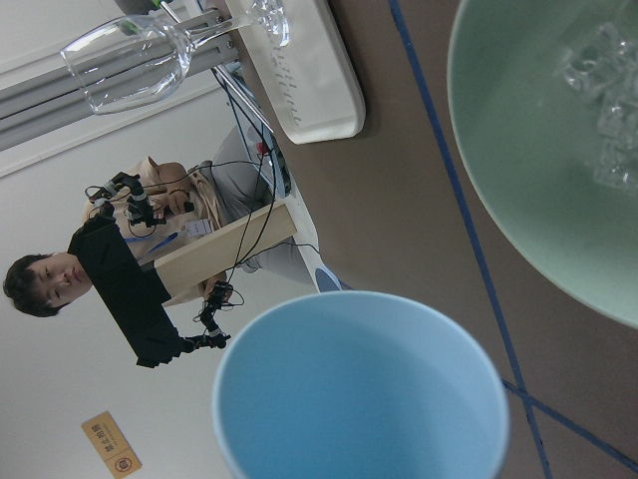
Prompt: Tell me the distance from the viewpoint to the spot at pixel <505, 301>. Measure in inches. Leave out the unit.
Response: 13.4

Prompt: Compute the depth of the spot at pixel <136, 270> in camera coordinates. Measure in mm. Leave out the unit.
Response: 1204

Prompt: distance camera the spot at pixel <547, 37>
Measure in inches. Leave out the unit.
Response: 7.1

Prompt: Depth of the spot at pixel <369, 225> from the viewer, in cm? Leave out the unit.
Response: 51.4

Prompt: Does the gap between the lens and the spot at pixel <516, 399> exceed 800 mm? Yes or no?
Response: No.

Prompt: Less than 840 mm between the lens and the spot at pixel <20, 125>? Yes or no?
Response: Yes.

